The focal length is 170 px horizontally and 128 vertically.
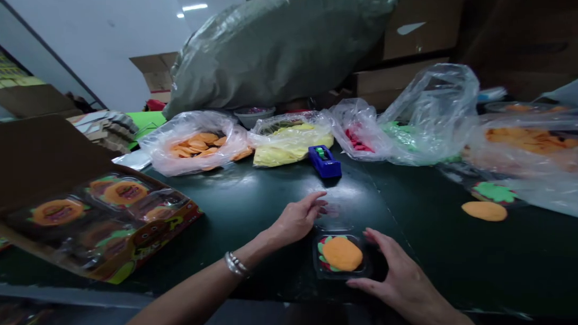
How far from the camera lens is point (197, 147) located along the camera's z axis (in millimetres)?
749

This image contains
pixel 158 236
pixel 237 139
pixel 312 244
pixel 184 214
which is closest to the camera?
pixel 312 244

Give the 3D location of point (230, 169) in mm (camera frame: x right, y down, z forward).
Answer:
(-219, 37, 637)

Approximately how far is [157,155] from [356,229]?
64.8cm

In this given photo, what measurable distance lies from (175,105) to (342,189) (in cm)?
94.0

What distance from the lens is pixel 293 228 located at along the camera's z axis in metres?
0.264

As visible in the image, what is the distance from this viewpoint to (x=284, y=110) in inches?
47.19

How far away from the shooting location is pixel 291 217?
0.275 meters

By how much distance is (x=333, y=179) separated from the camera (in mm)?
507

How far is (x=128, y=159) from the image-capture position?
2.450 ft

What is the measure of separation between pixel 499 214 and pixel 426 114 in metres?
0.355

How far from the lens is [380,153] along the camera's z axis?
1.681 ft

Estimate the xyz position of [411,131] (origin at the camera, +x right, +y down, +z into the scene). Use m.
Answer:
(0.372, -0.125, 0.512)

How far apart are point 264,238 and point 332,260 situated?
115 millimetres

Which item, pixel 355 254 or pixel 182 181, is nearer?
pixel 355 254

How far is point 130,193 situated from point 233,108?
798 millimetres

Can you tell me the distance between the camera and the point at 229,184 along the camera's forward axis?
0.617 m

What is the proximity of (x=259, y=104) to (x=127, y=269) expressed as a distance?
3.192ft

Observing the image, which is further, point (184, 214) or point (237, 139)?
point (237, 139)

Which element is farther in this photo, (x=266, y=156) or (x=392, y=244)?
(x=266, y=156)

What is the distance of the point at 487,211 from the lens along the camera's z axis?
33.5cm

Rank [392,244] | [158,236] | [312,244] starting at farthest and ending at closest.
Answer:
[158,236] > [312,244] > [392,244]

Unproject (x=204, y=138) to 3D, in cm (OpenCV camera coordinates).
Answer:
(-39.3, -14.9, 79.9)
